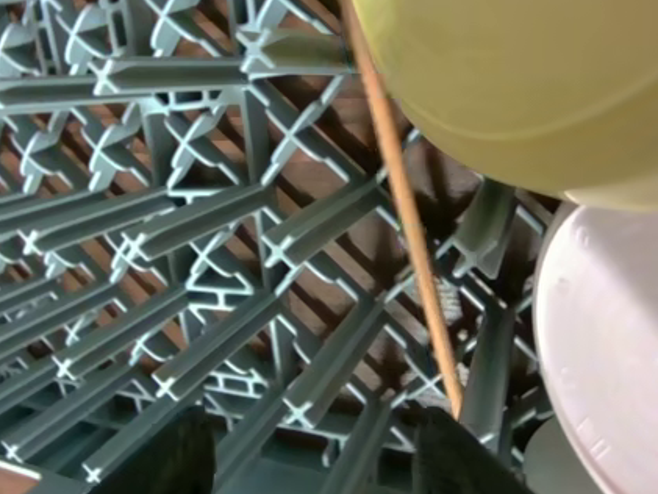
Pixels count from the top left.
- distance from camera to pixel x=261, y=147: 227 mm
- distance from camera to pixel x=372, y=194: 208 mm
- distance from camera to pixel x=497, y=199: 162 mm
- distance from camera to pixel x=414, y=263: 199 mm
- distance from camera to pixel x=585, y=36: 75 mm
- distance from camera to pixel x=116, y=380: 300 mm
